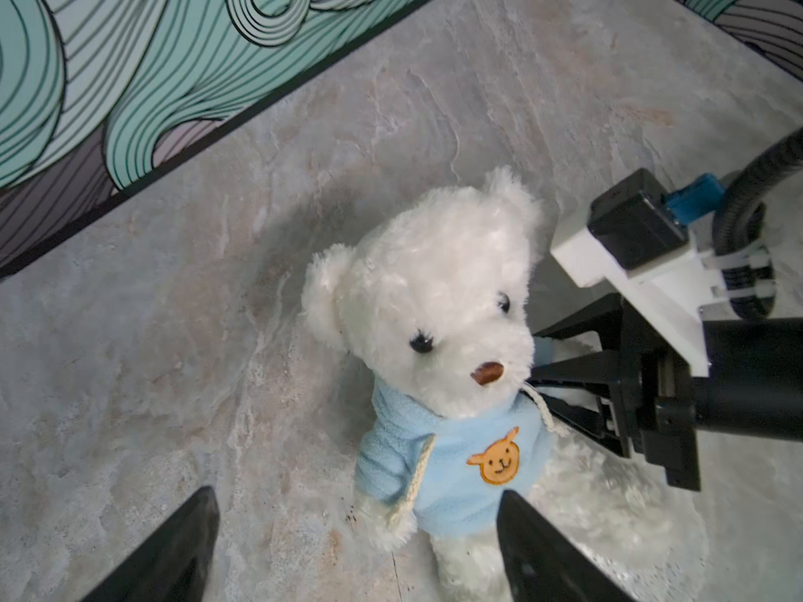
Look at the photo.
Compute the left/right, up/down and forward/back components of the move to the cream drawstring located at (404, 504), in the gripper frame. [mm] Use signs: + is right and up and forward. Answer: [32, -108, 76]
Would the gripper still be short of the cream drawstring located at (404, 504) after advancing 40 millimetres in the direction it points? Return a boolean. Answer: True
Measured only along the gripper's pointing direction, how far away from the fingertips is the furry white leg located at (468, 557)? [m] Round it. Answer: 0.08
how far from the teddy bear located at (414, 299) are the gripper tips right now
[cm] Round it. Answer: 12
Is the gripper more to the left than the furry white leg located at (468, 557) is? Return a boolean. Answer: True
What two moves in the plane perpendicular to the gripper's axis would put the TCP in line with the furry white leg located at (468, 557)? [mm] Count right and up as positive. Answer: [84, -173]
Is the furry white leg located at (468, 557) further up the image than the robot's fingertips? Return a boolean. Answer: False
